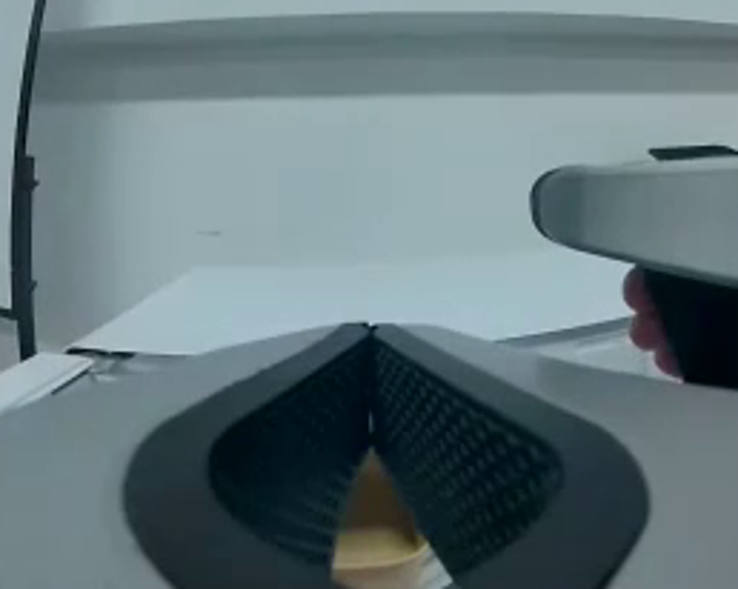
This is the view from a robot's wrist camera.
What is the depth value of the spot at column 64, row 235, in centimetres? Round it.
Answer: 106 centimetres
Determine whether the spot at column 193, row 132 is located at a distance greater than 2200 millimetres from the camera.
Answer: no
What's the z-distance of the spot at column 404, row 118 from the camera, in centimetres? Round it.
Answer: 98 centimetres
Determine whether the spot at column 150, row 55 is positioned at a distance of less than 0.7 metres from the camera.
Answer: no
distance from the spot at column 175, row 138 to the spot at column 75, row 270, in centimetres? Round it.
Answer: 47 centimetres
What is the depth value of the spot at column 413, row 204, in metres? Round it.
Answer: 1.03 metres
